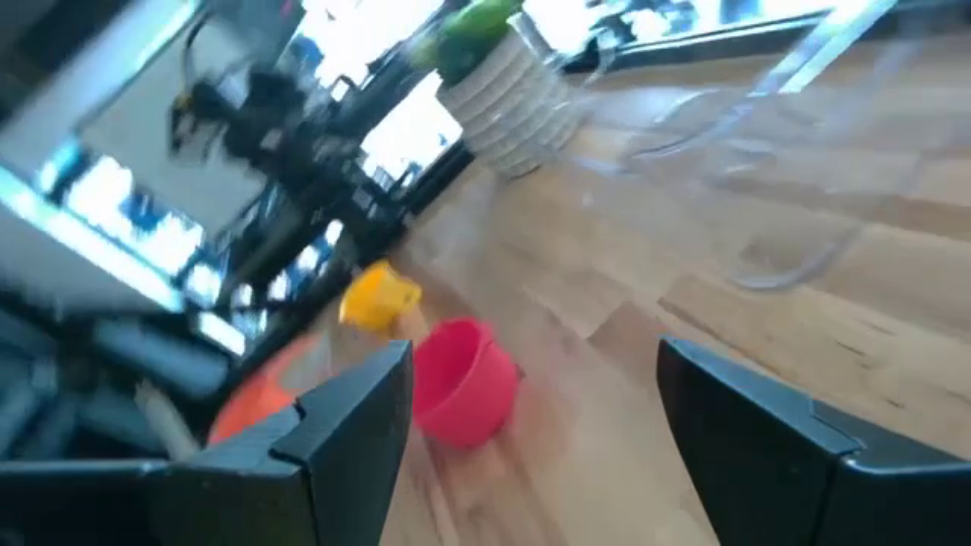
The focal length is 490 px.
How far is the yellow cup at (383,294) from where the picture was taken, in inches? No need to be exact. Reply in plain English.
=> Measured from the camera, the yellow cup at (383,294) is 19 inches away.
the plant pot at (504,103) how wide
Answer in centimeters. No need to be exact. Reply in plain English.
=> The width across the plant pot at (504,103) works out to 12 centimeters.
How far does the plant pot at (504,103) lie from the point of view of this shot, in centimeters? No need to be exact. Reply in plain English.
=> Relative to the camera, the plant pot at (504,103) sits at a depth of 51 centimeters.
